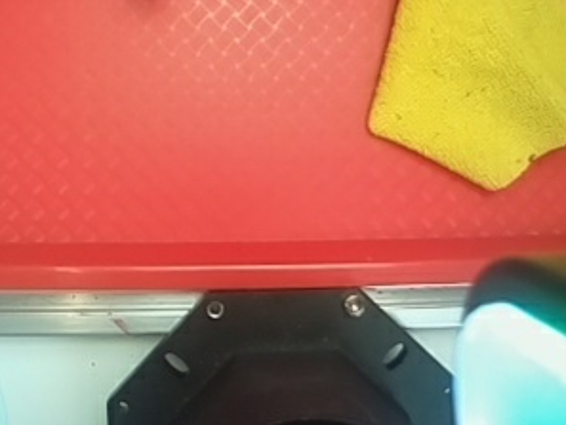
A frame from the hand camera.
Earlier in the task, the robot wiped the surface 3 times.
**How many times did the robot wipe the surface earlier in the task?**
3 times

**Estimate depth: the yellow cloth at pixel (x=486, y=35). [cm] Roughly is fine. Tell me briefly.**
Estimated at 27cm.

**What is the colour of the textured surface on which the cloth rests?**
The textured surface is red.

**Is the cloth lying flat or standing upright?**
Lying flat

**For this image, determine the depth of the surface at (x=404, y=197). [cm] Roughly is fine. Tell me briefly.**
29cm.

**Estimate the camera's range to the red tray at pixel (x=231, y=216). [cm] Roughly is fine. Tell me briefly.**
I'd estimate 28cm.

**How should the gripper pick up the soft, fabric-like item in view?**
It should pinch a corner or edge of the fabric gently and lift it slowly.

**What's the z-distance of the surface at (x=210, y=189) from the camera? [cm] Roughly is fine. Tell me briefly.**
Roughly 28cm from the viewpoint.

